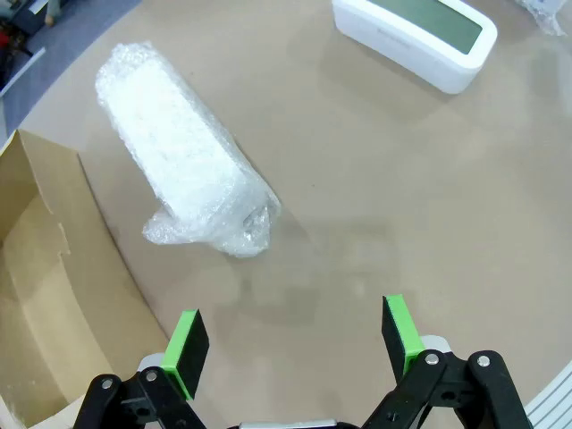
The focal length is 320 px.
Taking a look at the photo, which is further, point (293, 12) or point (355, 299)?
point (293, 12)

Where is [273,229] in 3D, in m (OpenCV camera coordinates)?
(-0.012, 0.008, 0.255)

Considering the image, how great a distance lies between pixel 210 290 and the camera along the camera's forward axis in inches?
10.14

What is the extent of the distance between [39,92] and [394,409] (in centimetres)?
234.8

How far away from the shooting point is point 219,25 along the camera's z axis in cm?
28.4

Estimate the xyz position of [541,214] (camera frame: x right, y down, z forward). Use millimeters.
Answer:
(217, -4, 219)

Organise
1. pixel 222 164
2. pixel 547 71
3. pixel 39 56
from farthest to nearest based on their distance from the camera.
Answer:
pixel 39 56
pixel 547 71
pixel 222 164

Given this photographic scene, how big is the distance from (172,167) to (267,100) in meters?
0.120

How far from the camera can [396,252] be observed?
0.238m

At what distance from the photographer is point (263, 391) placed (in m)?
0.242

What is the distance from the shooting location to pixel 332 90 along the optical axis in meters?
0.259

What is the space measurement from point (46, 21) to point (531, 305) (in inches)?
106.95

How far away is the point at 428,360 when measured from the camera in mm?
92

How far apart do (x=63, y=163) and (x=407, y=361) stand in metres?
0.323

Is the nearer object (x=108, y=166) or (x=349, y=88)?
(x=349, y=88)

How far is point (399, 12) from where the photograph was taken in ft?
0.685

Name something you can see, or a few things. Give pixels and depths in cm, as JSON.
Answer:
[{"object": "bare clock", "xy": [421, 36], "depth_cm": 20.4}, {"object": "open cardboard box", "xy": [36, 295], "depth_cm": 28.7}]

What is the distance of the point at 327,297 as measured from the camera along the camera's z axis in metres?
0.243
